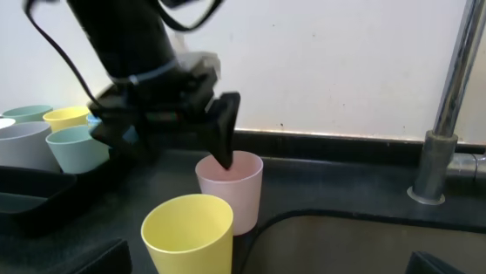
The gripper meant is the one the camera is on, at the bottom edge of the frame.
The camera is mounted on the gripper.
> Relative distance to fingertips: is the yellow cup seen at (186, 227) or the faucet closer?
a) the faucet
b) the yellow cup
b)
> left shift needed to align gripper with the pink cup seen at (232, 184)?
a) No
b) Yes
b)
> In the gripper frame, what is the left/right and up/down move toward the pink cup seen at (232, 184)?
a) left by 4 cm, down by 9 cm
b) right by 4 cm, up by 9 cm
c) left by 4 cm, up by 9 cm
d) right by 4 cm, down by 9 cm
a)
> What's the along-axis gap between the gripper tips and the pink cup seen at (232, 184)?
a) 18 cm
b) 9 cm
a)
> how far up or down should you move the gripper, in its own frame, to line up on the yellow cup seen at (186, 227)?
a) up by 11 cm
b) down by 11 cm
b)
